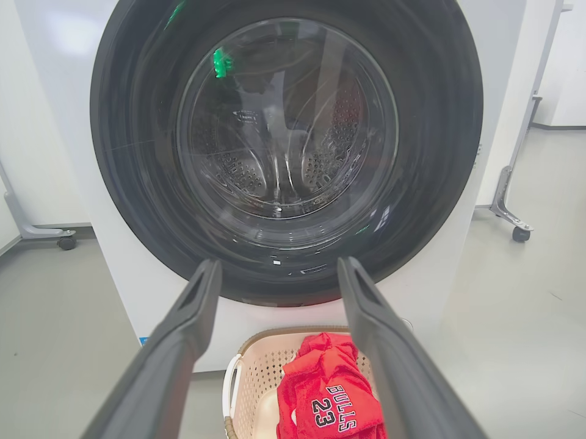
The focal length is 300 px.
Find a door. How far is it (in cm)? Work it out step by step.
Pixel: (139, 152)
Edges: (96, 153), (475, 153)
Size in pixels = 475 - 96 = 379 px
Physical size ≈ 46.4 cm
Distance from the camera = focal length * physical size / size in pixels = 300 * 46.4 / 379 = 36.7 cm
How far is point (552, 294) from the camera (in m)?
0.896
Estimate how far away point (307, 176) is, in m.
0.445
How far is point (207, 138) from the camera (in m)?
0.408
